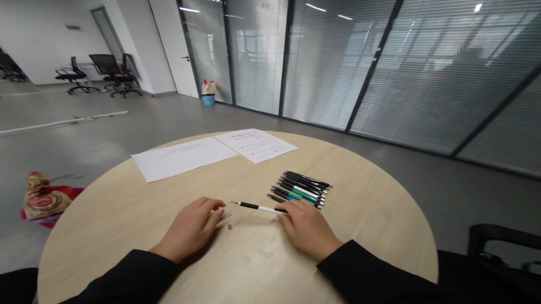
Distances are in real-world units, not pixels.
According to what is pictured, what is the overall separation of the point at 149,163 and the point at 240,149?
0.984 feet

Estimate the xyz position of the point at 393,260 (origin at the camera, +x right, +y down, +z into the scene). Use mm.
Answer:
(223, 262, 340)

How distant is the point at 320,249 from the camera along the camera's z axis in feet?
0.971

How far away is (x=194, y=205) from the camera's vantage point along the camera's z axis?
35.1cm

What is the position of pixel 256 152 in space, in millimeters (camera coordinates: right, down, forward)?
(-50, 4, 679)

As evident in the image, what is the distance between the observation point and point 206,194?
470mm

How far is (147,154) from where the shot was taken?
2.093ft

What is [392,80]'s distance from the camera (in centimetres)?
373.2

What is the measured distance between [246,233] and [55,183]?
128.3cm

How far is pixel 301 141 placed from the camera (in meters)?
0.799

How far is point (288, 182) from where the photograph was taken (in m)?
0.529

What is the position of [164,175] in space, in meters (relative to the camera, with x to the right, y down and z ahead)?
(-0.306, 0.089, 0.532)

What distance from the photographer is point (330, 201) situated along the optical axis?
0.470 metres

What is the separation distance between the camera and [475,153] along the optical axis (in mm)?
2100

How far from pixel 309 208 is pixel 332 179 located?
0.766ft
